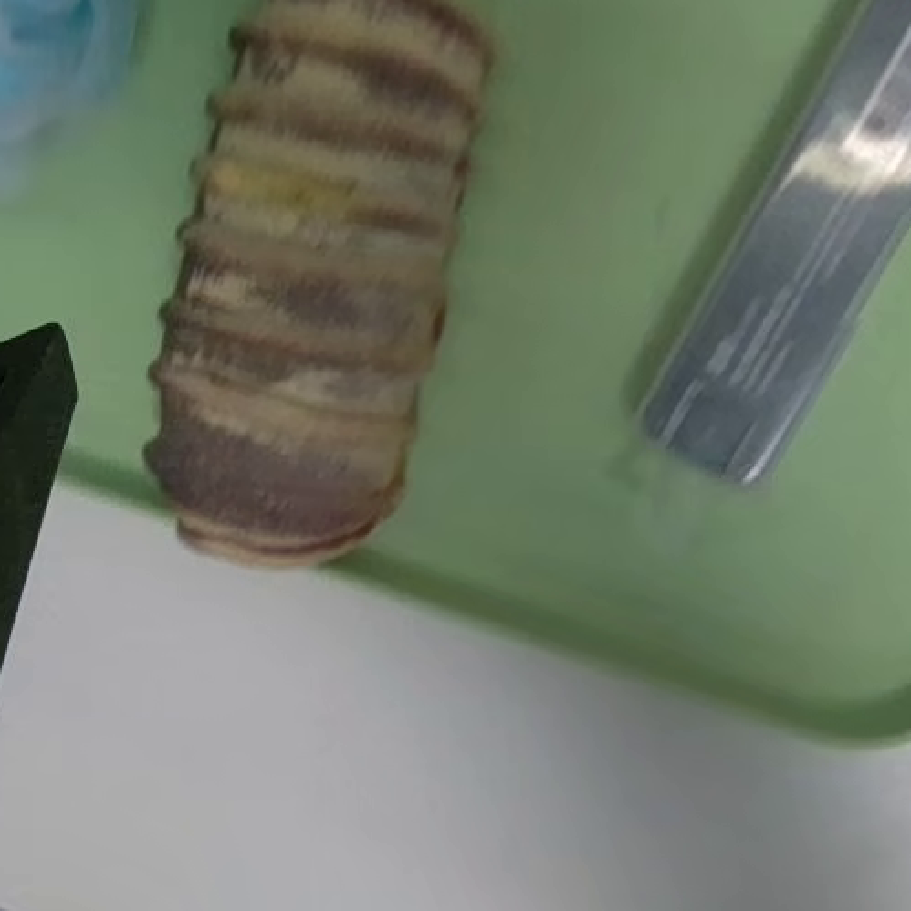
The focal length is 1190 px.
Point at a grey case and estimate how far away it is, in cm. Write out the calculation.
Pixel: (835, 223)
Opposite edges: (760, 189), (888, 259)
Size in the image = √((888 - 760)² + (259 - 189)²) = 146 px
True size ≈ 3.4 cm
Distance = focal length · true size / size in the image = 1190 · 3.4 / 146 = 27.7 cm
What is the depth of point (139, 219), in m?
0.324
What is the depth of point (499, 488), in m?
0.314
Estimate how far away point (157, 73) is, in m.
0.318
